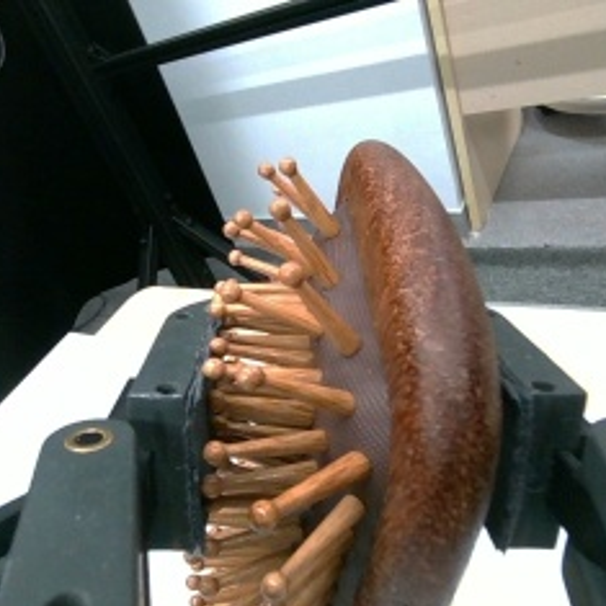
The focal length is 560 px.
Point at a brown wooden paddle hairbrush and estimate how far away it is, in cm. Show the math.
Pixel: (351, 367)
Opposite edges: (204, 373), (498, 393)
Size in pixels = sqrt((498 - 204)^2 + (393 - 373)^2) = 295 px
Actual size ≈ 4.3 cm
Depth = focal length * actual size / size in pixels = 560 * 4.3 / 295 = 8.2 cm
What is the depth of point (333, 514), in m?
0.08
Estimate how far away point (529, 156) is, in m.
1.66
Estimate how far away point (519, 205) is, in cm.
150.3
